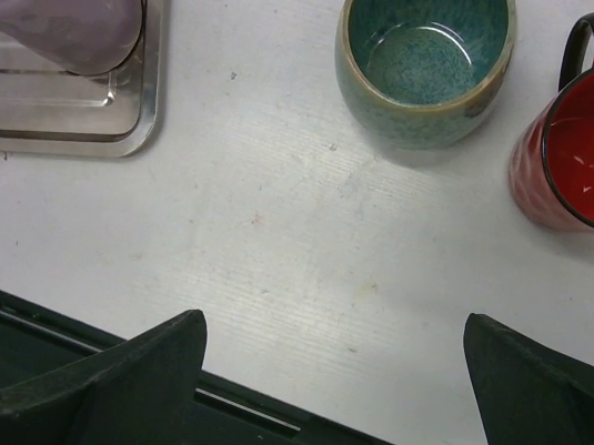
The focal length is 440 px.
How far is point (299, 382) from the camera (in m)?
0.330
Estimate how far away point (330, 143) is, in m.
0.318
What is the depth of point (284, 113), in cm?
32.1
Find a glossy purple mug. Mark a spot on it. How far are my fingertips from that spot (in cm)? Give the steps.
Where the fingertips would meet: pixel (334, 320), depth: about 14.9 cm
Glossy purple mug: pixel (87, 36), depth: about 30.0 cm
Ahead = object depth - fingertip depth = 30.0 - 14.9 = 15.1 cm
Right of the fingertips: about -17.5 cm
Down from the fingertips: about -17.8 cm
Total distance = sqrt(ahead^2 + right^2 + down^2) = sqrt(15.1^2 + (-17.5)^2 + (-17.8)^2) = 29.2 cm
